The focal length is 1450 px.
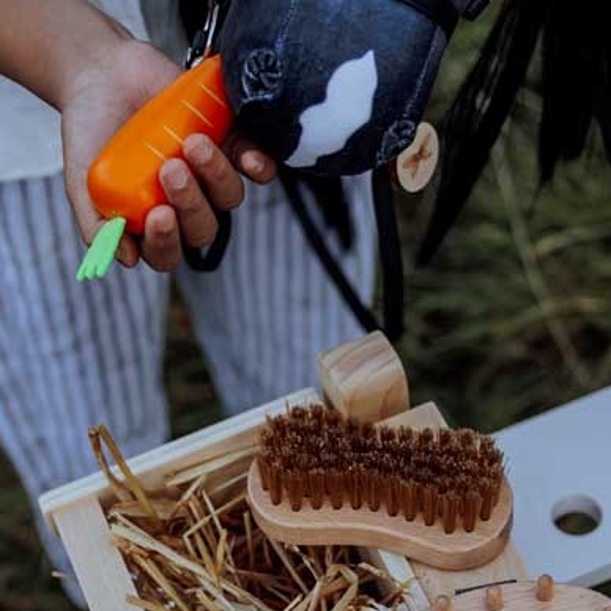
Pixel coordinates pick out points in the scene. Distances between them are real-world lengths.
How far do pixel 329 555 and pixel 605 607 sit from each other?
0.14 metres

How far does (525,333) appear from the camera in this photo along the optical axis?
142 cm

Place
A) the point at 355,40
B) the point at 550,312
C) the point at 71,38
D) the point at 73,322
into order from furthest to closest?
the point at 550,312, the point at 73,322, the point at 71,38, the point at 355,40

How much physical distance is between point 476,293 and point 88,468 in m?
0.49

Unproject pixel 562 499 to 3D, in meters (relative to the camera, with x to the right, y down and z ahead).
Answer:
(0.14, 0.11, 0.80)

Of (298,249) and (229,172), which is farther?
(298,249)

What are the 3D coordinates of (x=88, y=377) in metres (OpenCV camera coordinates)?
(-0.15, 0.05, 1.03)

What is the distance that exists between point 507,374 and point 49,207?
63 cm

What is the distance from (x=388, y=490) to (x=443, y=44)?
0.66ft

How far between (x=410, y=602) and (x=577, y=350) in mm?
795

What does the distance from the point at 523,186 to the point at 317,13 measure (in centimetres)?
88

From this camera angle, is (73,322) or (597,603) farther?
(73,322)

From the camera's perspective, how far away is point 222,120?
650 millimetres

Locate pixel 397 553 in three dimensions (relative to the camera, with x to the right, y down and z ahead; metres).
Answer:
(0.04, 0.11, 0.66)

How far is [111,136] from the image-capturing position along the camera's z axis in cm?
68

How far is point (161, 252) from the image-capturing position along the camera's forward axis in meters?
0.66

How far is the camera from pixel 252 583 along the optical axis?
718 mm

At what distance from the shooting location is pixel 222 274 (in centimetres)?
105

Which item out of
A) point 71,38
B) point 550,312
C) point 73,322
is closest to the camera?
point 71,38

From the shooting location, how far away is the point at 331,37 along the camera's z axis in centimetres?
61

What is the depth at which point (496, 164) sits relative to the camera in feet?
4.80

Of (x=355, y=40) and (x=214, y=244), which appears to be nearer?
(x=355, y=40)

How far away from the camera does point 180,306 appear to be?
59.7 inches
